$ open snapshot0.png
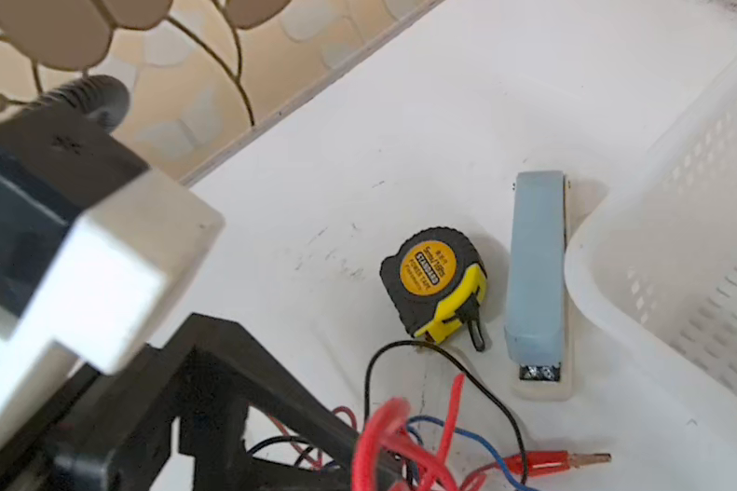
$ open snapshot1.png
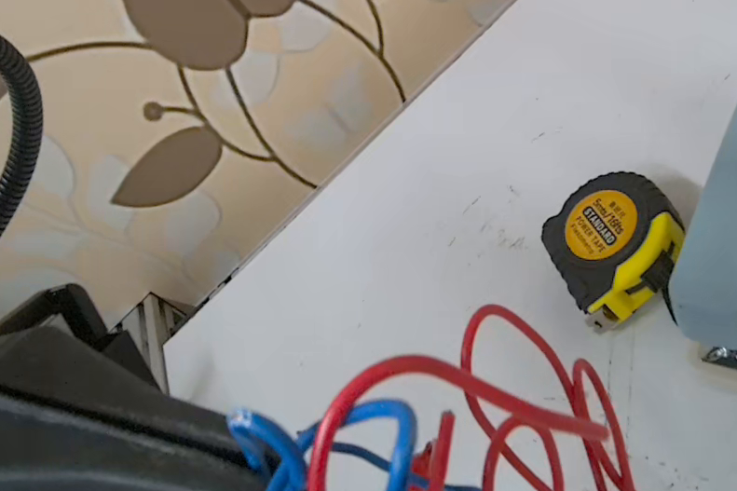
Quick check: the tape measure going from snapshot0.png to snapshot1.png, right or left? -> right
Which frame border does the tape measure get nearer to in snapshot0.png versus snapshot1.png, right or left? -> left
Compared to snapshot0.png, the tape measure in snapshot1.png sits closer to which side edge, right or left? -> right
